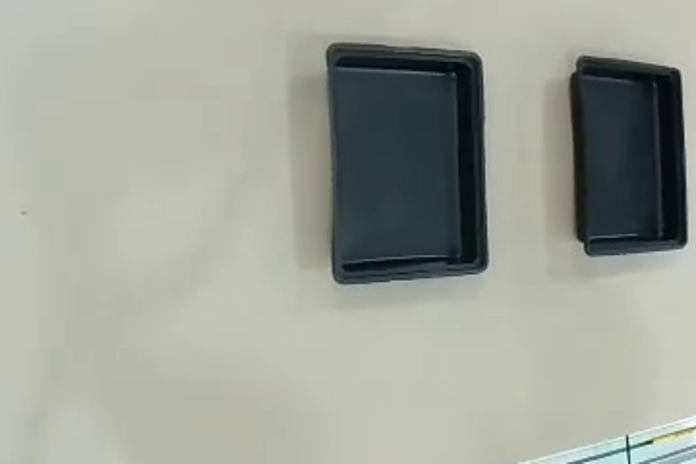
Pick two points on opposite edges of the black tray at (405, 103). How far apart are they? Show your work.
Actual size ≈ 18.9 cm
Edge pixels: (404, 49), (410, 277)
Size in pixels = √((410 - 404)² + (277 - 49)²) = 228 px
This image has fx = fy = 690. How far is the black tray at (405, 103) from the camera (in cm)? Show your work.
Distance from the camera = focal length × actual size / size in pixels = 690 × 18.9 / 228 = 57.2 cm
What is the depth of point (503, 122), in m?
0.623
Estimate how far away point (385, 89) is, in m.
0.569
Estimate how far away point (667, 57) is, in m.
0.700
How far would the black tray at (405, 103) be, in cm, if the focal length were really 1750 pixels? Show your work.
Distance from the camera = focal length × actual size / size in pixels = 1750 × 18.9 / 228 = 145.1 cm
